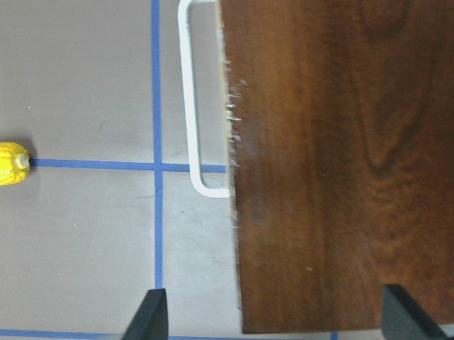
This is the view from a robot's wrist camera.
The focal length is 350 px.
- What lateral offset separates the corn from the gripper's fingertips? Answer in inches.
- Left by 11.3 in
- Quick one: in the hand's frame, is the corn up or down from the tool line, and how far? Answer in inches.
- Up by 1.7 in
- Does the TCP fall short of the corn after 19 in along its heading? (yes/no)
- No
